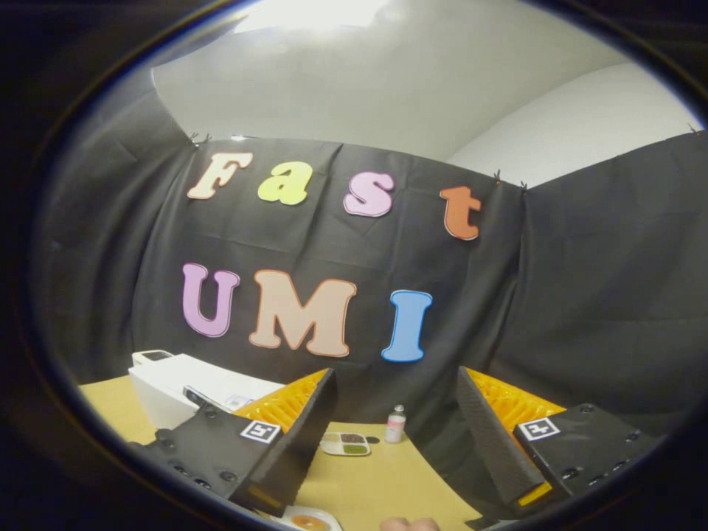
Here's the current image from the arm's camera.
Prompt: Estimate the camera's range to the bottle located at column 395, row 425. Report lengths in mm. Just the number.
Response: 586

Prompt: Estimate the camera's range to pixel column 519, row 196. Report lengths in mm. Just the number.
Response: 928

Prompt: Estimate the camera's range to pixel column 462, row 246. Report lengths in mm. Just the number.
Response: 876

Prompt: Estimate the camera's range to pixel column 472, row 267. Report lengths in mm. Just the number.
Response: 858

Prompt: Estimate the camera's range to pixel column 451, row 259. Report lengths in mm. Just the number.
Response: 863

